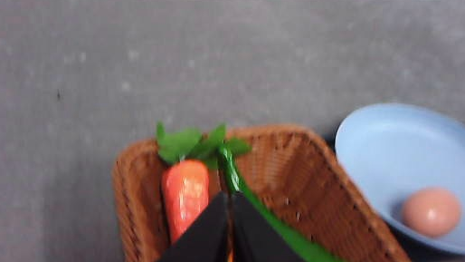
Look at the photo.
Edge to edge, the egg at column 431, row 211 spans 0.052 m.
